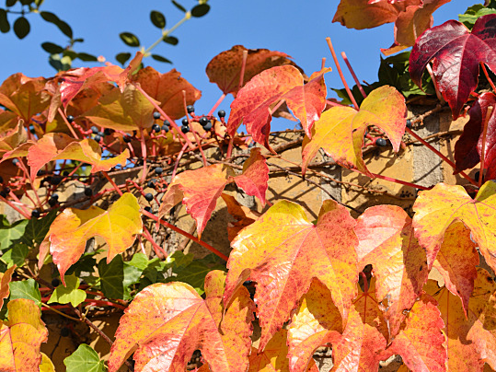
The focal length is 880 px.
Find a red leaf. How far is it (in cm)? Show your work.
Position in the image: (295, 261)
Edge pixels: (224, 295), (353, 233)
Apparent span = sqrt((353 - 224)^2 + (295 - 233)^2) = 143 px
Actual span: about 11.6 cm
Distance = focal length * actual span / apparent span = 880 * 11.6 / 143 = 71.4 cm
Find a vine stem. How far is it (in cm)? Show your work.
Position in the image: (341, 74)
Edge pixels: (326, 37), (357, 110)
Apparent span = sqrt((357 - 326)^2 + (110 - 37)^2) = 79 px
Actual span: about 7.4 cm
Distance = focal length * actual span / apparent span = 880 * 7.4 / 79 = 82.4 cm
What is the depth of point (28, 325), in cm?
84.5
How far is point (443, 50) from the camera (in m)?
0.77
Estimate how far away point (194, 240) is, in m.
1.03
